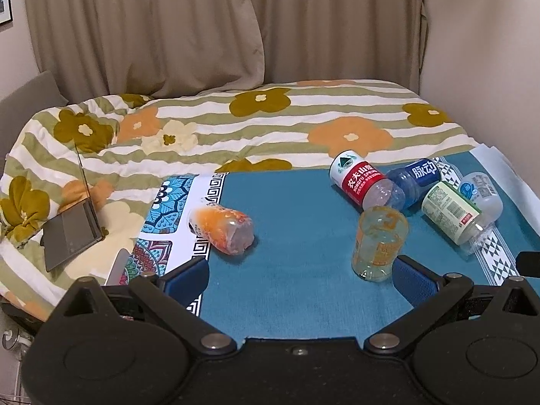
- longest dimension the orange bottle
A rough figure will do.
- 90 mm
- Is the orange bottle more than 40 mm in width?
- yes
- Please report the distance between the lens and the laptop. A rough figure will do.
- 673 mm
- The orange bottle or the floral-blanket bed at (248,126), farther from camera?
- the floral-blanket bed
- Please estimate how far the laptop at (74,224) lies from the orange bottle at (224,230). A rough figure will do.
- 680 mm
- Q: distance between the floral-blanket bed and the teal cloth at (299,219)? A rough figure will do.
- 696 mm
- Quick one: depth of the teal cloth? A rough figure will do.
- 438 mm
